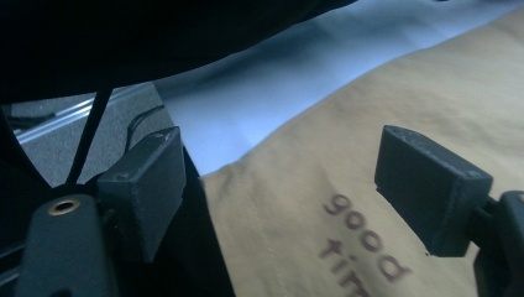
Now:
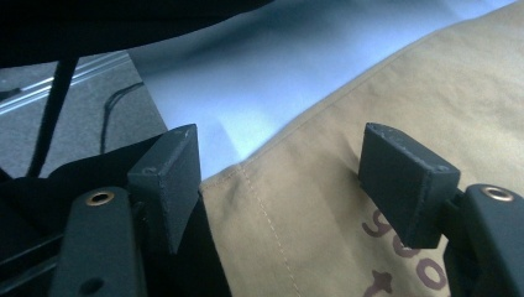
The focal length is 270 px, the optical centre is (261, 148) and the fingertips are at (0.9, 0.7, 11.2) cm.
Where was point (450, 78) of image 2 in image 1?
[400, 96]
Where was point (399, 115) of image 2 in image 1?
[360, 126]
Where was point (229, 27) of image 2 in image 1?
[231, 61]
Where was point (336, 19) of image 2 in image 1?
[316, 50]
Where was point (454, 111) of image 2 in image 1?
[402, 122]
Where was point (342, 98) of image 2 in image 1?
[315, 112]
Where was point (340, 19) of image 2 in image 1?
[319, 50]
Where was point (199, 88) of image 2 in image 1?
[207, 108]
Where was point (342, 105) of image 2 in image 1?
[315, 118]
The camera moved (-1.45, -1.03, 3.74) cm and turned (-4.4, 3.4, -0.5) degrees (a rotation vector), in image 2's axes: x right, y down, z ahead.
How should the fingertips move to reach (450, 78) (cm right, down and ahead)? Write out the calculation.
Same point in image 1: (400, 96)
Lens distortion: small
With the camera's turn undone = (400, 96) rotated by (4.4, -3.4, 0.5) degrees = (383, 77)
Disparity in x = 383 - 450 = -67 px
Pixels from centre = 383 - 261 = 122 px
Depth = (focal length × move right - pixels from centre × move ahead) / disparity = (270 × (-1.45) - 122 × 3.74) / (-67) = (-391.5 - 456.28) / (-67) = -847.78 / (-67) = 12.7 cm
Right of the camera = (x - centre x) × depth / focal length = (450 - 261) × 12.7 / 270 = 8.9 cm
Down from the camera = (y - centre y) × depth / focal length = (78 - 148) × 12.7 / 270 = -3.3 cm
From the fingertips = (right, down, depth) - fingertips = (8.9, -3.3, 12.7) - (0.9, 0.7, 11.2) = (8.0, -4.0, 1.5) cm
Would closing now pinch that exact spot? no
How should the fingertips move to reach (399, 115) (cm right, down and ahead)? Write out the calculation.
Same point in image 1: (360, 126)
Lens distortion: small
With the camera's turn undone = (360, 126) rotated by (4.4, -3.4, 0.5) degrees = (343, 106)
Disparity in x = 343 - 399 = -56 px
Pixels from centre = 343 - 261 = 82 px
Depth = (focal length × move right - pixels from centre × move ahead) / disparity = (270 × (-1.45) - 82 × 3.74) / (-56) = (-391.5 - 306.68) / (-56) = -698.18 / (-56) = 12.5 cm
Right of the camera = (x - centre x) × depth / focal length = (399 - 261) × 12.5 / 270 = 6.4 cm
Down from the camera = (y - centre y) × depth / focal length = (115 - 148) × 12.5 / 270 = -1.5 cm
From the fingertips = (right, down, depth) - fingertips = (6.4, -1.5, 12.5) - (0.9, 0.7, 11.2) = (5.5, -2.2, 1.3) cm
Would closing now pinch that exact spot? no
